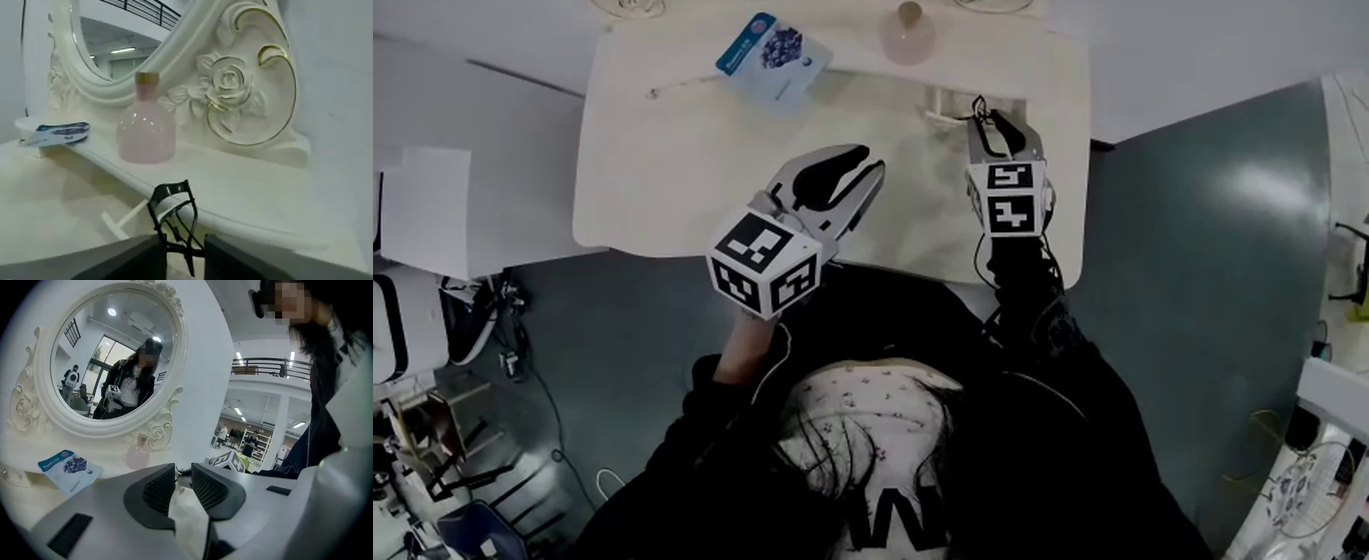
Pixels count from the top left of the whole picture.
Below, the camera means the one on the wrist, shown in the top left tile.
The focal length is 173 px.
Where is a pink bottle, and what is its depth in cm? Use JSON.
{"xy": [145, 125], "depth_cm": 19.6}
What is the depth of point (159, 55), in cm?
24.3
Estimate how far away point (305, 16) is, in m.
0.149
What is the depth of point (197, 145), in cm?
26.7
